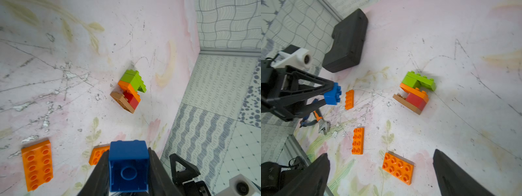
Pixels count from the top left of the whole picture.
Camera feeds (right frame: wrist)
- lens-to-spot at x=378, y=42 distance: 404 millimetres
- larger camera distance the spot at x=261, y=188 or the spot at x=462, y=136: the spot at x=261, y=188
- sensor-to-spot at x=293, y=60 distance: 205 millimetres
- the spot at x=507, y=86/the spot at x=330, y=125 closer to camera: the spot at x=507, y=86
